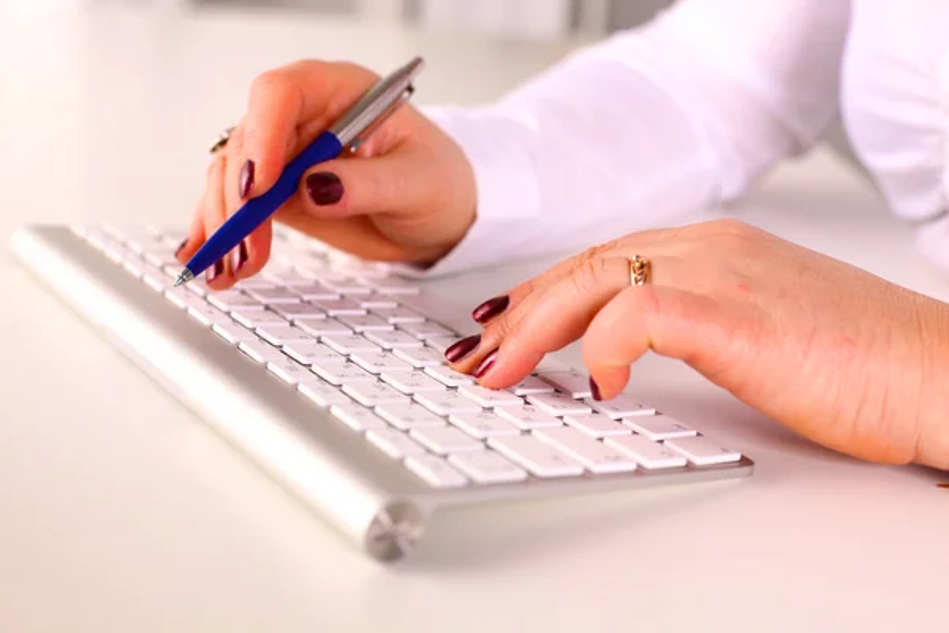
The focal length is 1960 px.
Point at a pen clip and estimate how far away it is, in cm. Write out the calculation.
Location: (380, 119)
Endpoints: (350, 151), (413, 87)
Size in the image = √((413 − 350)² + (151 − 87)²) = 90 px
Actual size ≈ 3.5 cm
Depth = focal length × actual size / size in the image = 1960 × 3.5 / 90 = 76.2 cm
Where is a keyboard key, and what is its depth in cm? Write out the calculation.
Location: (587, 450)
Endpoints: (533, 431), (635, 469)
Size in the image = √((635 − 533)² + (469 − 431)²) = 109 px
Actual size ≈ 3.3 cm
Depth = focal length × actual size / size in the image = 1960 × 3.3 / 109 = 59.3 cm
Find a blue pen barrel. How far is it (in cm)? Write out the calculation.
Location: (264, 203)
Endpoints: (192, 271), (336, 138)
Size in the image = √((336 − 192)² + (271 − 138)²) = 196 px
Actual size ≈ 7.3 cm
Depth = focal length × actual size / size in the image = 1960 × 7.3 / 196 = 73.0 cm
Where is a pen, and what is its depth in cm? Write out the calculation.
Location: (304, 162)
Endpoints: (174, 282), (421, 64)
Size in the image = √((421 − 174)² + (282 − 64)²) = 329 px
Actual size ≈ 12.8 cm
Depth = focal length × actual size / size in the image = 1960 × 12.8 / 329 = 76.3 cm
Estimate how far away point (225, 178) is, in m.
0.756
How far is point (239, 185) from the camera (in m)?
0.737
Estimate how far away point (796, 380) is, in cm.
62.4
